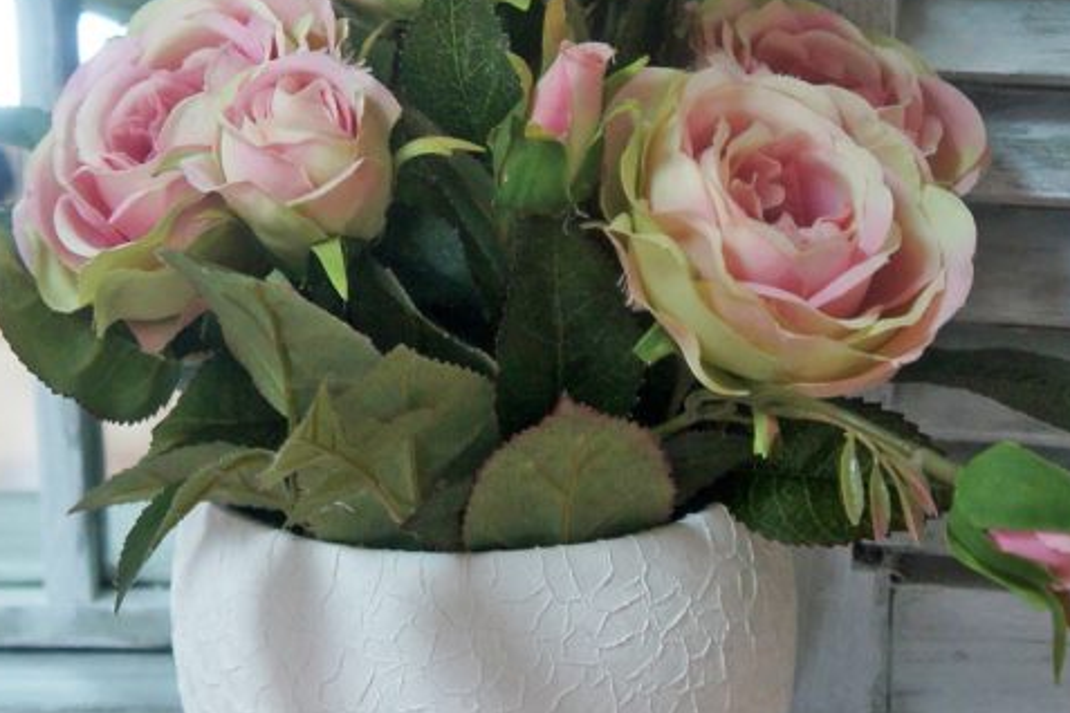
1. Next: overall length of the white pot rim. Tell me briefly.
Best guess, 12cm.
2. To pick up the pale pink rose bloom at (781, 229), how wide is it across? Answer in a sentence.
I'd say 8cm.
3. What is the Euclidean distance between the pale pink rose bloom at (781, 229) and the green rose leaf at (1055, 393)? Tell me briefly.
About 11cm.
